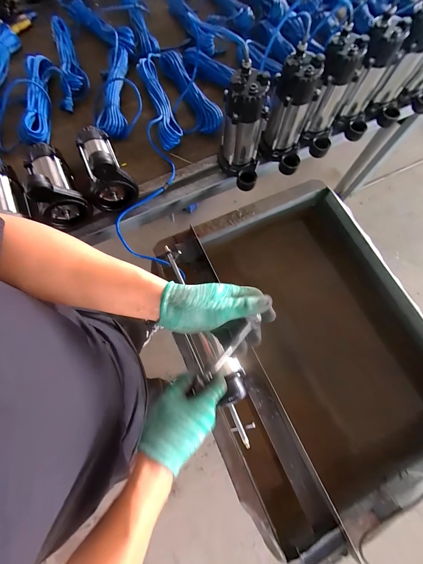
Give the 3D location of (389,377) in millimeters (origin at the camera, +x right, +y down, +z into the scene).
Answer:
(537, 286, 729)

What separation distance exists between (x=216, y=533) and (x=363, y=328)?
1.181 meters

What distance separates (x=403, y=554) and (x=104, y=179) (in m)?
2.010

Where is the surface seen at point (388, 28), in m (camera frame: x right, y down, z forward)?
(0.422, -0.609, 0.559)

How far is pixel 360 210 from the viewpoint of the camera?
165.9cm

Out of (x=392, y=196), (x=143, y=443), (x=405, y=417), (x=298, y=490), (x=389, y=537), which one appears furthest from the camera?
(x=392, y=196)

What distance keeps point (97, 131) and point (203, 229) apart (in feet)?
1.386

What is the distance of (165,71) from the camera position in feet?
2.791

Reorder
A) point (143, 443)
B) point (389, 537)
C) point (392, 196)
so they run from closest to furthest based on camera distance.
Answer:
point (143, 443) < point (389, 537) < point (392, 196)

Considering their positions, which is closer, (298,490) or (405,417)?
(298,490)

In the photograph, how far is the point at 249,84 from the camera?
0.498m

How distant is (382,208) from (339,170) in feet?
1.317

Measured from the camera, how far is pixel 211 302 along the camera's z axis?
0.292 m

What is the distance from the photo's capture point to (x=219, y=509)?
1160 millimetres

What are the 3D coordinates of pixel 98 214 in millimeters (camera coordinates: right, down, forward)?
(-325, -194, 667)

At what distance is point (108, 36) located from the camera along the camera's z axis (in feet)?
2.851

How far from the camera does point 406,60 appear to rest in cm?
65.1

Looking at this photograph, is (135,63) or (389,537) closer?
(135,63)

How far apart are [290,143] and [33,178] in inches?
26.78

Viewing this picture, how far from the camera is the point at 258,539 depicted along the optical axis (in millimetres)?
1093

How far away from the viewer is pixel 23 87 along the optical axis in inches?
31.74

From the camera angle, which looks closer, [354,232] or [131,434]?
[131,434]

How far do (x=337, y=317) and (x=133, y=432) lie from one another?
27.52 inches
